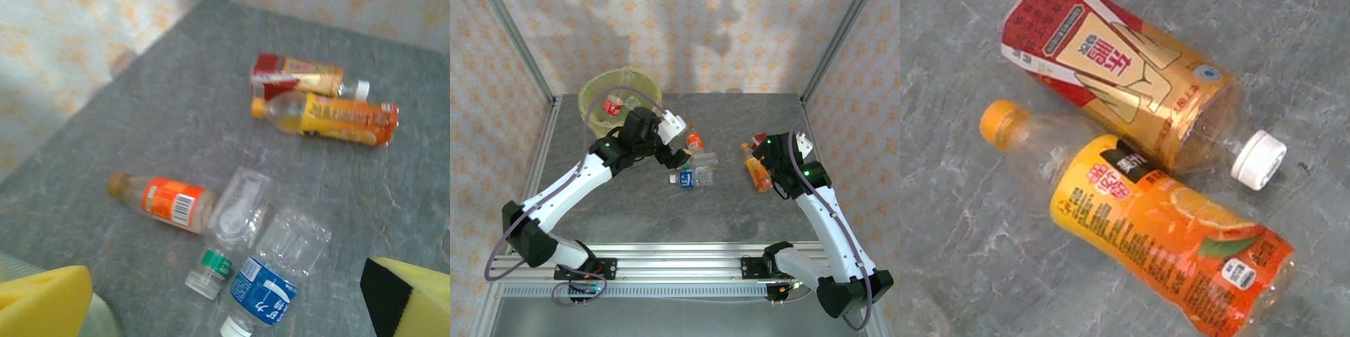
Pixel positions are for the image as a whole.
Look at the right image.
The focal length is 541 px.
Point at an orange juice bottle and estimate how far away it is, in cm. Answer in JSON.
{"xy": [1162, 238], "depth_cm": 27.3}
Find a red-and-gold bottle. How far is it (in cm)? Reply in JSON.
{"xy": [1113, 71], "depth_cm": 30.1}
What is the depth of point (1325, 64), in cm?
33.3
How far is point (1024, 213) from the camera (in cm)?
36.8
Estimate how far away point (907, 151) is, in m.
0.41
